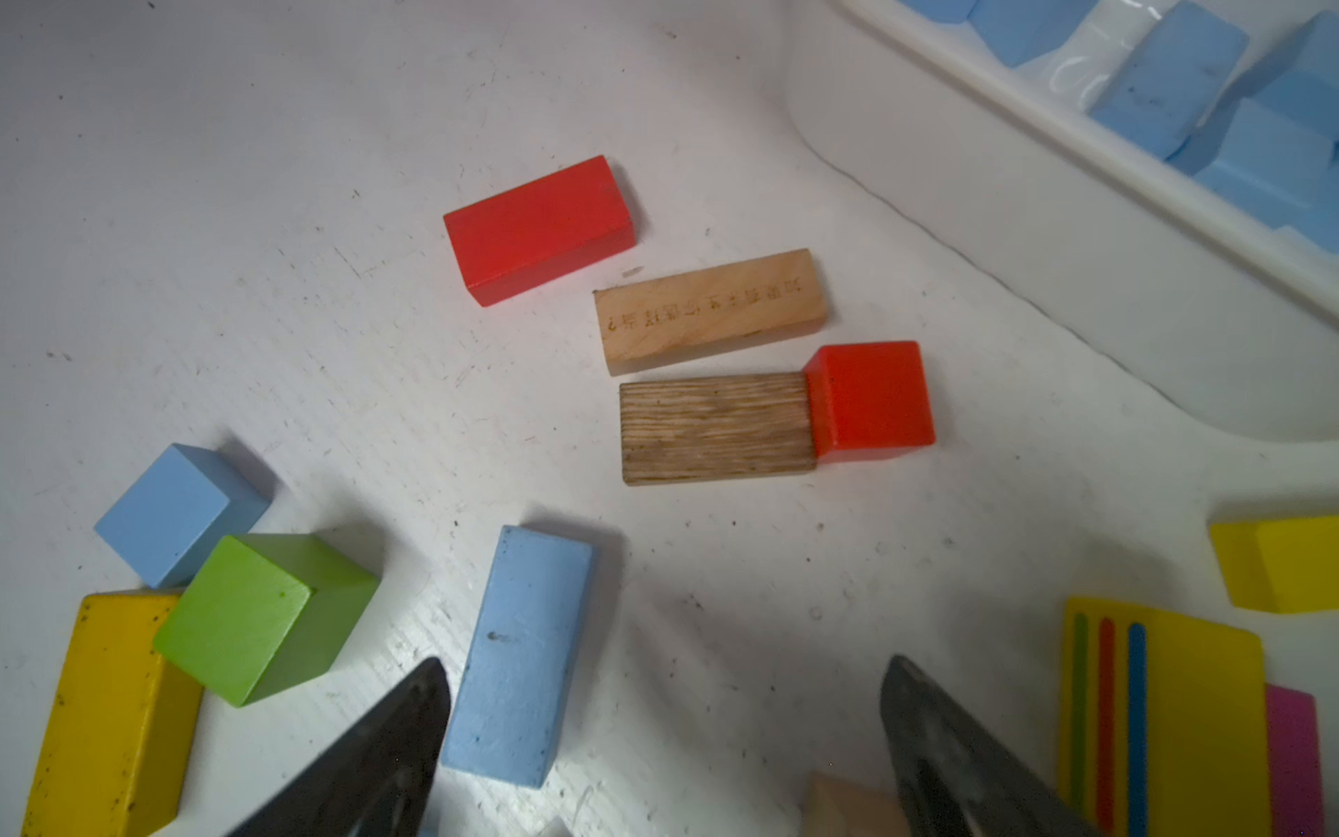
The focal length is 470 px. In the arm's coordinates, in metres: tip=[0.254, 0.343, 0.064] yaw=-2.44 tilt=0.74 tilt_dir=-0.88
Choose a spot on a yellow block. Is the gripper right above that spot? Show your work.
Yellow block: at (109, 777)
Going straight down, the gripper lands at: (666, 638)
Offset right in the picture ~ -0.149 m
Offset up in the picture ~ -0.031 m
Picture right, in the arm's axes = (cos(yaw), sin(yaw)) = (cos(-2.44), sin(-2.44)) = (-0.764, -0.645)
Picture up, in the arm's axes = (-sin(yaw), cos(yaw)) = (0.645, -0.764)
Move = offset right * picture right + offset up * picture up = -0.149 * (-0.764, -0.645) + (-0.031) * (0.645, -0.764) = (0.094, 0.120) m
Target = tip + move = (0.254, 0.343) + (0.094, 0.120) = (0.348, 0.463) m
Distance to move = sqrt(0.094**2 + 0.120**2) = 0.152 m
Lined up (within 0.02 m)? 0.152 >= 0.02, so no
